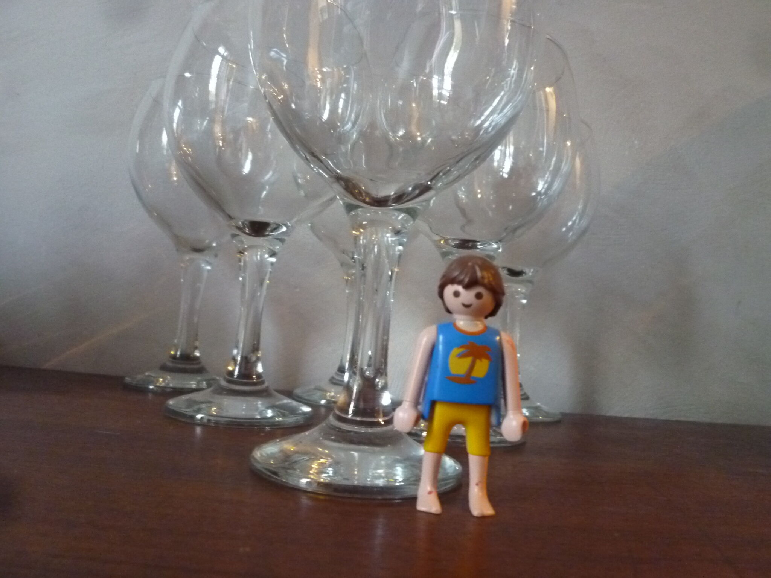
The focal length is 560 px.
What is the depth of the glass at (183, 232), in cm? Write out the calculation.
Edge pixels: (162, 80), (154, 392)
Real span ≈ 22.0 cm
Span in pixels = sqrt((162 - 154)^2 + (392 - 80)^2) = 312 px
Distance = focal length * real span / span in pixels = 560 * 22.0 / 312 = 39.5 cm
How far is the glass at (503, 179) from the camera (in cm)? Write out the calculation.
Edge pixels: (572, 78), (445, 261)
Real span ≈ 11.9 cm
Span in pixels = sqrt((572 - 445)^2 + (261 - 78)^2) = 223 px
Distance = focal length * real span / span in pixels = 560 * 11.9 / 223 = 29.9 cm
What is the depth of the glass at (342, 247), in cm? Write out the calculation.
Edge pixels: (339, 203), (319, 405)
Real span ≈ 14.5 cm
Span in pixels = sqrt((339 - 319)^2 + (405 - 203)^2) = 203 px
Distance = focal length * real span / span in pixels = 560 * 14.5 / 203 = 40.0 cm
